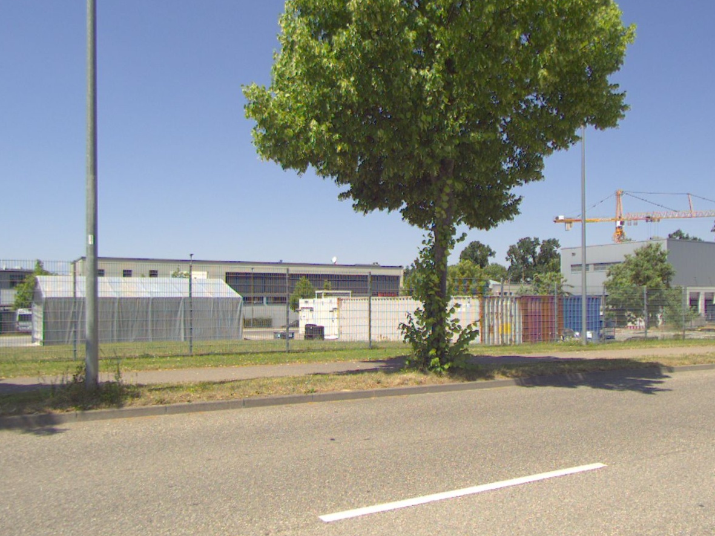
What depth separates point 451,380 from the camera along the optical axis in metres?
9.57

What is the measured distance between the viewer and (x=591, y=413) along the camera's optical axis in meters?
7.50

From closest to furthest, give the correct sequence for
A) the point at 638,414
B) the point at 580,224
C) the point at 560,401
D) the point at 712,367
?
1. the point at 638,414
2. the point at 560,401
3. the point at 712,367
4. the point at 580,224

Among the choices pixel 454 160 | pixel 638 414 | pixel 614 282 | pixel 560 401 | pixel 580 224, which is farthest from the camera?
pixel 614 282

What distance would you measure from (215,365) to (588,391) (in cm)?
663

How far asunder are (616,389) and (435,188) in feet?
14.0

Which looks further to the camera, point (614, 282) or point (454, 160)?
point (614, 282)

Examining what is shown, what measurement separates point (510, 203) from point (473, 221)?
3.34ft

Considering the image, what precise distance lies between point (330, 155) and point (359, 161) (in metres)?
2.26

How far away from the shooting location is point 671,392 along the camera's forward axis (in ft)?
30.1

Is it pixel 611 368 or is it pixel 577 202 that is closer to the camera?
pixel 611 368

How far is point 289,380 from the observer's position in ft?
28.5

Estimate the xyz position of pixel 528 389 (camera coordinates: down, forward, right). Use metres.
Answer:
(1.83, 9.23, 2.66)

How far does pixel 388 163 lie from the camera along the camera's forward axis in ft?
32.4

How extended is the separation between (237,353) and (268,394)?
5518mm

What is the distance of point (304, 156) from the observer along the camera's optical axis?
9.74 m

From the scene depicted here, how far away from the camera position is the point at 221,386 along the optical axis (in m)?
8.01

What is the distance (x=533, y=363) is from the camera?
36.2 ft

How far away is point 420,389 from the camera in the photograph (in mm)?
8969

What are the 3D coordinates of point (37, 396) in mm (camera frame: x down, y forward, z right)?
(1466, 6957, -3793)

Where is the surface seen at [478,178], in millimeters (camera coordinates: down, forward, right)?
(-1598, 11213, 2251)

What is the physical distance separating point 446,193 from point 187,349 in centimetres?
723

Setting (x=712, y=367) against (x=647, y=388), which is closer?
(x=647, y=388)
